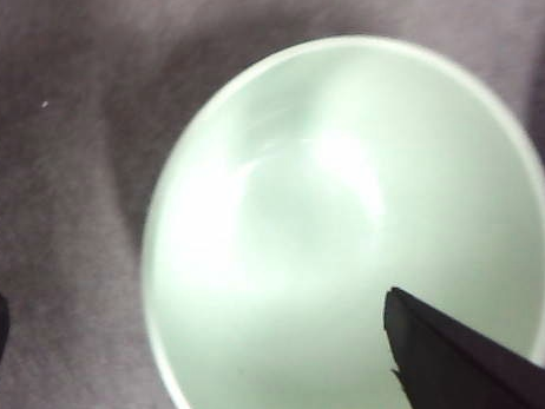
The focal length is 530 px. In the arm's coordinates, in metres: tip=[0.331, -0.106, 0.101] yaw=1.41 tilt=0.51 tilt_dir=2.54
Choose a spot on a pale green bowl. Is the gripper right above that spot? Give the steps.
Pale green bowl: pixel (353, 167)
Spot straight below the gripper: (169, 286)
Offset right in the picture ≈ 0.079 m
Offset up in the picture ≈ 0.041 m
Picture right, in the arm's axes = (cos(yaw), sin(yaw)) = (cos(1.41), sin(1.41)) = (0.160, 0.987)
Picture up, in the arm's axes = (-sin(yaw), cos(yaw)) = (-0.987, 0.160)
Move = offset right × picture right + offset up × picture up = 0.079 × (0.160, 0.987) + 0.041 × (-0.987, 0.160) = (-0.028, 0.085) m
New position = tip + move = (0.331, -0.106) + (-0.028, 0.085) = (0.303, -0.021) m
Length of the move = √((-0.028)² + 0.085²) = 0.089 m
Lined up (within 0.02 m)? 0.089 ≥ 0.02, so no
